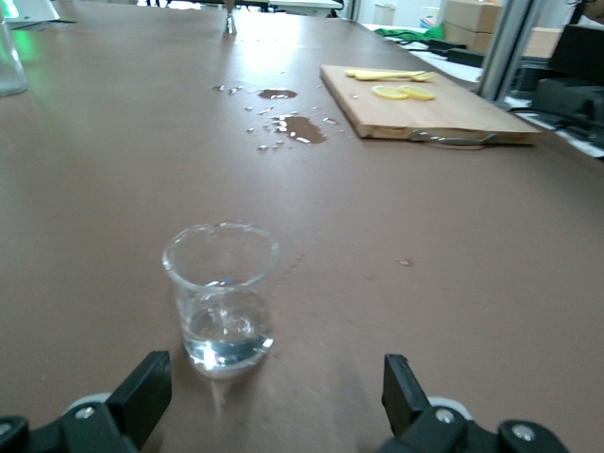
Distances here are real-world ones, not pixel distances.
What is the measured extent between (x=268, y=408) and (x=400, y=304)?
0.331ft

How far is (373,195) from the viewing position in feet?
1.083

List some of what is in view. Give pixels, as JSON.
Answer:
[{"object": "cup", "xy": [223, 296]}]

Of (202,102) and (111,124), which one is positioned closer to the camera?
(111,124)

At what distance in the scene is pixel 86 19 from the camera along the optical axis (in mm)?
1084

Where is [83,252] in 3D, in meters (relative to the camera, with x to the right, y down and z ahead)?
(-0.145, 0.016, 0.238)

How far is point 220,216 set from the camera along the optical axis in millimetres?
285

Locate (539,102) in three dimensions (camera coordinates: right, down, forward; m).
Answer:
(0.380, -0.204, 0.586)

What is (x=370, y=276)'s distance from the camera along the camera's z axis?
0.790ft

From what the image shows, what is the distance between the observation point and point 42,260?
23.0 cm

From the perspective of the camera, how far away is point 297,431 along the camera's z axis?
15.5 cm

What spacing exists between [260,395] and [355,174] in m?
0.246

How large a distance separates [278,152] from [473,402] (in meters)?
0.296

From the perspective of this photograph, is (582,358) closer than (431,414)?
No

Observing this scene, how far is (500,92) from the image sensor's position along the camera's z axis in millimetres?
608

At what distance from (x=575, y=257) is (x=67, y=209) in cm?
39.0

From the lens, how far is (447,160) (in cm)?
40.9

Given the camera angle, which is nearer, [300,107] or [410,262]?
[410,262]
